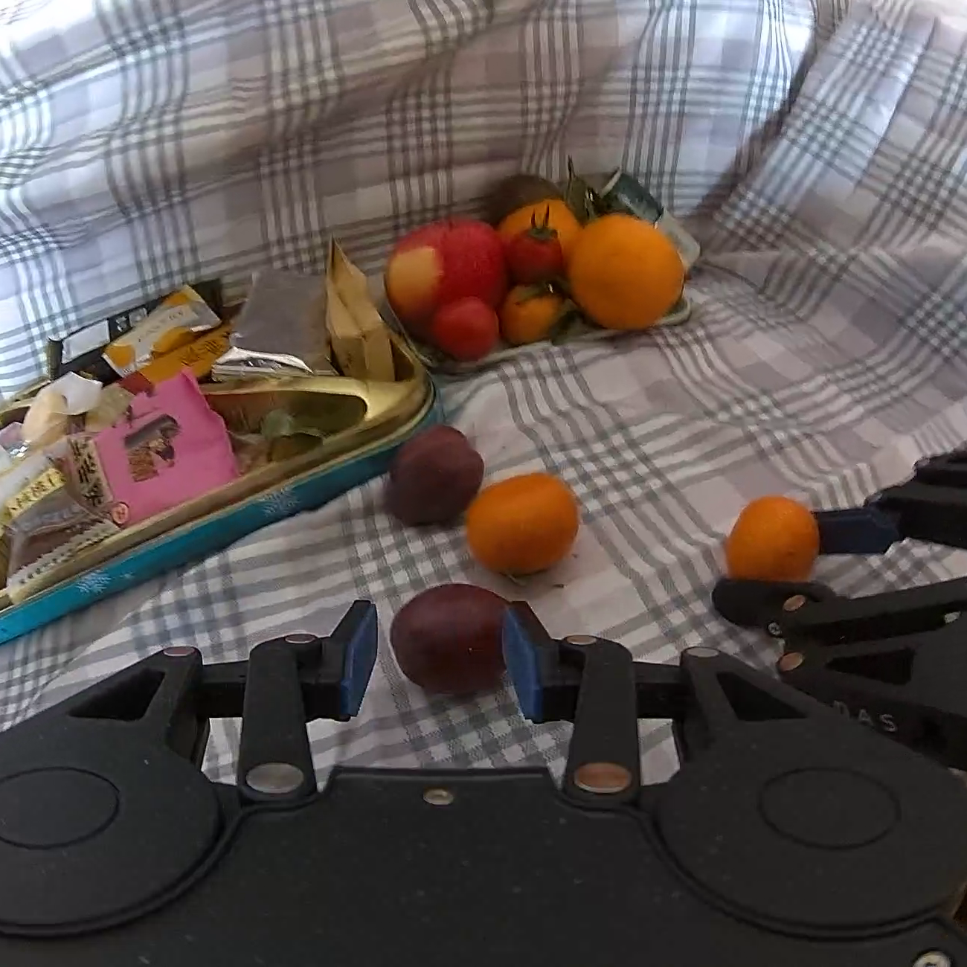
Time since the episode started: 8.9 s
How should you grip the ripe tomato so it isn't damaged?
Gently, with light pressure.
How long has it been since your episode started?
It has been 8.9 seconds since the episode started.
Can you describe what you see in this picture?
A black gripper reaches toward a dark purple fruit on a checked cloth, with other fruit, a tray of wrapped snacks and a second gripper holding an orange fruit nearby.
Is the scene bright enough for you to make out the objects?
Yes, it's well lit.
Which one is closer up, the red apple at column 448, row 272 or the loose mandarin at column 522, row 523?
the loose mandarin
